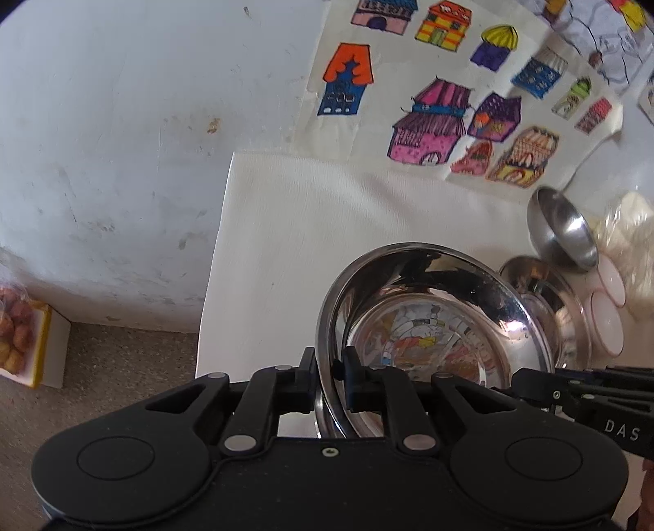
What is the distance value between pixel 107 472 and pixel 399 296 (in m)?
0.167

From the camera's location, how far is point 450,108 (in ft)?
0.825

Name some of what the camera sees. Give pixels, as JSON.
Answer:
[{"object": "plastic bag", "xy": [630, 228]}]

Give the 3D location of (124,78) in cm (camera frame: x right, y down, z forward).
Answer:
(-19.0, -18.8, 18.5)

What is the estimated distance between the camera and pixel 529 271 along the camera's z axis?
275mm

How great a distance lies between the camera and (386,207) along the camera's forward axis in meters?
0.291

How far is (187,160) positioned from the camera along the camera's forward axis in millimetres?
290

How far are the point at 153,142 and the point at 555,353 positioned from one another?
0.484 meters

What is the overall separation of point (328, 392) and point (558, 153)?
398mm

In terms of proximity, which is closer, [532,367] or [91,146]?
[532,367]

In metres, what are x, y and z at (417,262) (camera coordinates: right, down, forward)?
(0.053, -0.012, 0.180)

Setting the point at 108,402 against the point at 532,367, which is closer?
the point at 532,367

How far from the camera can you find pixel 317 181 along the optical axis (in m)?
0.286

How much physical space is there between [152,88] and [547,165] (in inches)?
18.19

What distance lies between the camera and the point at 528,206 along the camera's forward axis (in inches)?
12.07

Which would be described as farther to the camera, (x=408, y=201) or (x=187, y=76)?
(x=408, y=201)

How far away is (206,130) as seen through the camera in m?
0.260

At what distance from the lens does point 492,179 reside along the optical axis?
1.094 feet
